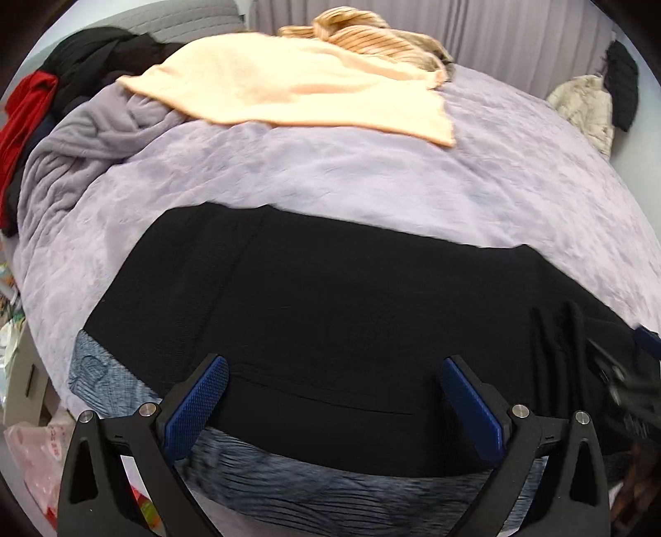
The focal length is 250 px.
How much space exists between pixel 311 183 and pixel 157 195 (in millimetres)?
171

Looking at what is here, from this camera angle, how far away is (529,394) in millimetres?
107

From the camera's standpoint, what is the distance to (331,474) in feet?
0.284

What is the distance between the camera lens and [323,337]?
12.6 centimetres

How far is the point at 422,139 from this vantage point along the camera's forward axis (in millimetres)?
285

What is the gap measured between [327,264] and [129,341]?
131 millimetres

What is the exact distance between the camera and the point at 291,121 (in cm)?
30.7

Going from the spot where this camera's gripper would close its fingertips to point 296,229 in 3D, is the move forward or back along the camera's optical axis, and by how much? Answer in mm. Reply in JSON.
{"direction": "forward", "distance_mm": 35}

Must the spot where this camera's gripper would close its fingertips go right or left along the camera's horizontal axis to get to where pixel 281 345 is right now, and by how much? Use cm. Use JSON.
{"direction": "left", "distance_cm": 2.5}

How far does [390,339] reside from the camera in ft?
0.417

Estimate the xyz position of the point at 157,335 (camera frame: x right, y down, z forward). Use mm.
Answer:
(-99, 30, 118)

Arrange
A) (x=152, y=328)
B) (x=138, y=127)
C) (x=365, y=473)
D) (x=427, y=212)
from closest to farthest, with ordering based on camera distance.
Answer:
(x=365, y=473) → (x=152, y=328) → (x=427, y=212) → (x=138, y=127)

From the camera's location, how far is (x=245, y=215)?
0.559 feet

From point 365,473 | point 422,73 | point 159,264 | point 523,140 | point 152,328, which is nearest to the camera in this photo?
point 365,473

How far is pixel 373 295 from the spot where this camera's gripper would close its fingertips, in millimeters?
37

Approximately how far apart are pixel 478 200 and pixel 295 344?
9.39 inches

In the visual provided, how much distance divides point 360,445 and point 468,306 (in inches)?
4.01

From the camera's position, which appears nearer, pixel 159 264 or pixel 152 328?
pixel 152 328

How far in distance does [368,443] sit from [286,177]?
0.760 ft

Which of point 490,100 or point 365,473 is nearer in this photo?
point 365,473

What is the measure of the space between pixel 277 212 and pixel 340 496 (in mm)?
175

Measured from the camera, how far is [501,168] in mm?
278

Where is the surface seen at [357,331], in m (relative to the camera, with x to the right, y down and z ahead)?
(0.013, 0.025, 0.129)

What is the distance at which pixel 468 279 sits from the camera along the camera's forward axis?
152 millimetres

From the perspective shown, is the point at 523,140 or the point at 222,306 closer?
the point at 222,306

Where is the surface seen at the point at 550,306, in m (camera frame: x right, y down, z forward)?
(0.168, 0.019, 0.141)

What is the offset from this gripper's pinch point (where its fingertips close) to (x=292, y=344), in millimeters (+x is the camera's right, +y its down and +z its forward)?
(-19, -4, -8)
